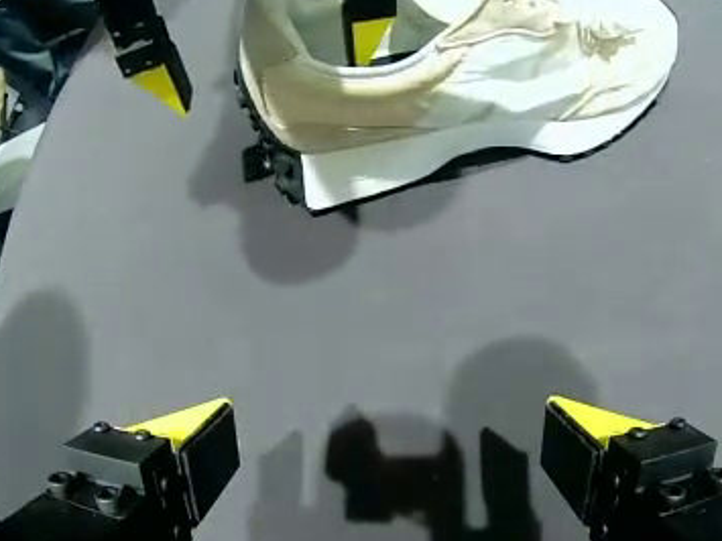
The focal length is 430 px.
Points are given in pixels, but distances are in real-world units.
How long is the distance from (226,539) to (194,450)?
14.5 centimetres

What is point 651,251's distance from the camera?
0.20 m

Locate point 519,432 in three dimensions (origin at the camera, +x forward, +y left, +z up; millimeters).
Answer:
(184, -74, -77)

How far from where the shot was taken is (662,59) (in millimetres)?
197

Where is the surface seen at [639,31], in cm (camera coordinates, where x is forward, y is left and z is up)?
(18.7, -16.3, 14.1)

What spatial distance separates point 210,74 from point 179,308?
0.653 feet

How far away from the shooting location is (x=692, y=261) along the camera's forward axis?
0.637 ft

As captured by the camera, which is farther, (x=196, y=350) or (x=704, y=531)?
(x=196, y=350)

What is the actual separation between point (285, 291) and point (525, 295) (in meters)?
0.13

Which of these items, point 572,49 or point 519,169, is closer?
point 572,49

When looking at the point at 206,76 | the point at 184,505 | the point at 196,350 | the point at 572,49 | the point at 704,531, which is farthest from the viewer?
the point at 206,76

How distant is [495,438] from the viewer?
0.18 meters

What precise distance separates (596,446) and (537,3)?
17.7 centimetres

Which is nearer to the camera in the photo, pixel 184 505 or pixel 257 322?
pixel 184 505

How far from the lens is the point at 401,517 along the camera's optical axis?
179 mm

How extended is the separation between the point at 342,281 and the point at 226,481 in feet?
0.45

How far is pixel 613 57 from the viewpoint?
0.19m

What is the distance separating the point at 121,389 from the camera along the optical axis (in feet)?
0.74

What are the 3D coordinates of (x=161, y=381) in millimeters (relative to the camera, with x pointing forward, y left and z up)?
(224, 115, -64)

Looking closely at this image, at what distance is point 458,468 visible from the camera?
0.18 meters

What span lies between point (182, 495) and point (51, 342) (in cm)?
24.8

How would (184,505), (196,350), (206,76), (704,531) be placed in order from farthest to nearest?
(206,76), (196,350), (184,505), (704,531)

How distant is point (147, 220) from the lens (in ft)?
0.88
